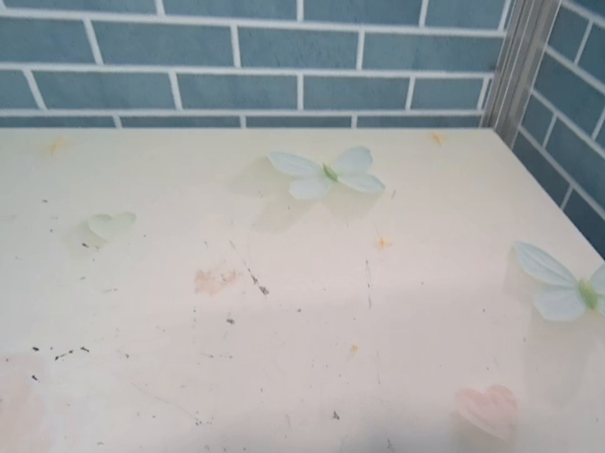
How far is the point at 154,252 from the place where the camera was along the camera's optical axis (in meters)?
0.33

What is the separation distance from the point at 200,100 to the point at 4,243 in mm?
216

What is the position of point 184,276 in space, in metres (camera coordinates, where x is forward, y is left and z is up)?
(0.308, 0.082, -0.035)

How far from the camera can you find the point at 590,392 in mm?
235

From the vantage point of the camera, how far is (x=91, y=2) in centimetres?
42.2

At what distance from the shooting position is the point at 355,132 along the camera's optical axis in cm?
48.4

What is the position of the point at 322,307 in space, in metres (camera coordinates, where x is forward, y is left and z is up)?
(0.287, -0.015, -0.053)

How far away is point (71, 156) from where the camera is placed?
0.43 meters

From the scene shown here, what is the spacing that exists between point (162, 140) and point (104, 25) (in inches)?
3.97

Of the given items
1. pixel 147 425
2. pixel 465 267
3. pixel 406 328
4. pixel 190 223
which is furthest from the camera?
pixel 190 223

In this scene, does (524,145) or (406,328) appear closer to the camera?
(406,328)

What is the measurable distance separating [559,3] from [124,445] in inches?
19.86

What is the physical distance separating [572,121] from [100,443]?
469 mm

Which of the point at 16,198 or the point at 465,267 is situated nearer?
the point at 465,267

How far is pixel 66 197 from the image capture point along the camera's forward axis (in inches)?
14.98

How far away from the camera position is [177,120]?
478 mm

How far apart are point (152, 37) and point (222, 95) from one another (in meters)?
0.07

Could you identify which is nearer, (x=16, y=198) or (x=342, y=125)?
(x=16, y=198)

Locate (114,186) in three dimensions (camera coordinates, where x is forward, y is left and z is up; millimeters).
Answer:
(396, 161, 29)

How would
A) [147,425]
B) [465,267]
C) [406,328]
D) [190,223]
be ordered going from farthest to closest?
1. [190,223]
2. [465,267]
3. [406,328]
4. [147,425]

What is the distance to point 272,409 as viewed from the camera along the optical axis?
228 mm

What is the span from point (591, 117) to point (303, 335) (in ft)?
1.13

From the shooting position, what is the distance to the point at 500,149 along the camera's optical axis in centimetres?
46.2
